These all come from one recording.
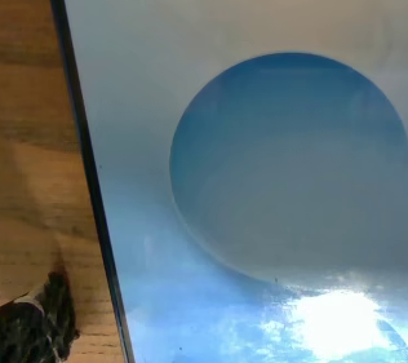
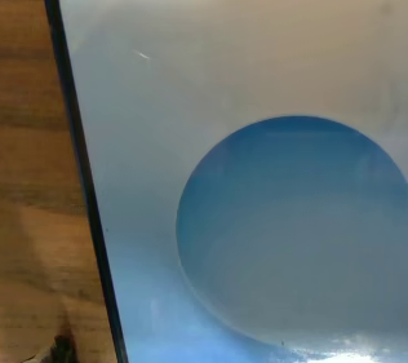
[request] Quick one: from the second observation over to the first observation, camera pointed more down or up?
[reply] Down.
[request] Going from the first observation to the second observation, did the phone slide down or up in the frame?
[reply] Down.
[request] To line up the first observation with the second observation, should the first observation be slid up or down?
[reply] Down.
